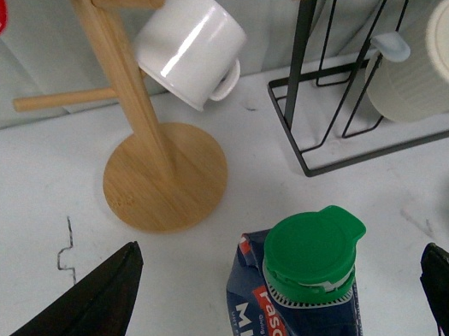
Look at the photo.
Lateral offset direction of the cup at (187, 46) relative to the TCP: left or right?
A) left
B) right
A)
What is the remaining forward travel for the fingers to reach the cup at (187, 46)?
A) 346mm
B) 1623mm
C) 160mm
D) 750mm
C)
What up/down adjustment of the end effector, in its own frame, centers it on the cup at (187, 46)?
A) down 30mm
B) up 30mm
B)
